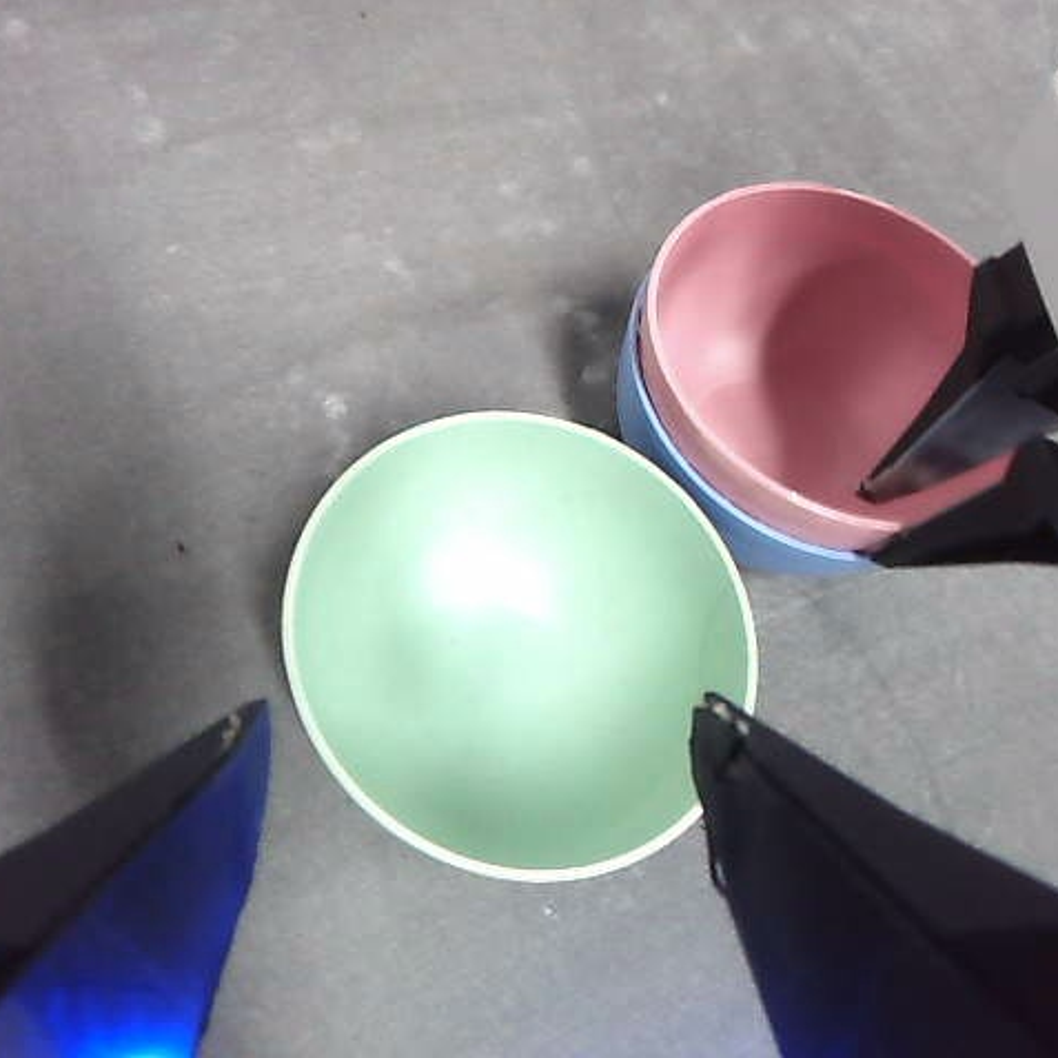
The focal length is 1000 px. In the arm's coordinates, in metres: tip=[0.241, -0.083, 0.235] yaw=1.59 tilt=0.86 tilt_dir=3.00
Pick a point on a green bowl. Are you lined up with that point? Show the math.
Green bowl: at (515, 613)
Spot straight below the gripper: (360, 930)
Error right in the picture ≈ 0.050 m
Error up in the picture ≈ 0.109 m
Picture right, in the arm's axes = (cos(yaw), sin(yaw)) = (cos(1.59), sin(1.59)) = (-0.019, 1.000)
Picture up, in the arm's axes = (-sin(yaw), cos(yaw)) = (-1.000, -0.019)
Move = error right × picture right + error up × picture up = 0.050 × (-0.019, 1.000) + 0.109 × (-1.000, -0.019) = (-0.110, 0.048) m
New position = tip + move = (0.241, -0.083) + (-0.110, 0.048) = (0.131, -0.035) m
Distance to move = √((-0.110)² + 0.048²) = 0.120 m
Lined up (within 0.02 m)? 0.120 ≥ 0.02, so no
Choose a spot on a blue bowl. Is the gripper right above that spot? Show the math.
Blue bowl: at (757, 546)
Spot straight below the gripper: (360, 930)
Error right in the picture ≈ 0.128 m
Error up in the picture ≈ 0.122 m
Picture right, in the arm's axes = (cos(yaw), sin(yaw)) = (cos(1.59), sin(1.59)) = (-0.019, 1.000)
Picture up, in the arm's axes = (-sin(yaw), cos(yaw)) = (-1.000, -0.019)
Move = error right × picture right + error up × picture up = 0.128 × (-0.019, 1.000) + 0.122 × (-1.000, -0.019) = (-0.124, 0.126) m
New position = tip + move = (0.241, -0.083) + (-0.124, 0.126) = (0.117, 0.043) m
Distance to move = √((-0.124)² + 0.126²) = 0.177 m
Lined up (within 0.02 m)? 0.177 ≥ 0.02, so no
